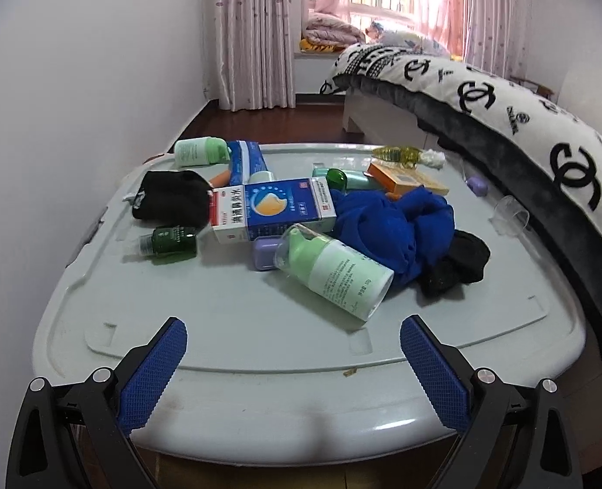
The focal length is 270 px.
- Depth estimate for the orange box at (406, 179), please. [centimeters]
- 32.0cm
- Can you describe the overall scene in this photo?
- A pale tabletop in a bedroom holds a jumble of small items, including bottles, boxes and bunched-up cloth. A bed with black-and-white bedding is on the right, and curtains hang by a window at the back. Two gripper fingers with blue pads reach in from the bottom corners.
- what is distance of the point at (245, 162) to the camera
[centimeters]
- 36.1cm
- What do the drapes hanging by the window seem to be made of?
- Fabric
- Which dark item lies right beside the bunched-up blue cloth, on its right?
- A crumpled black cloth
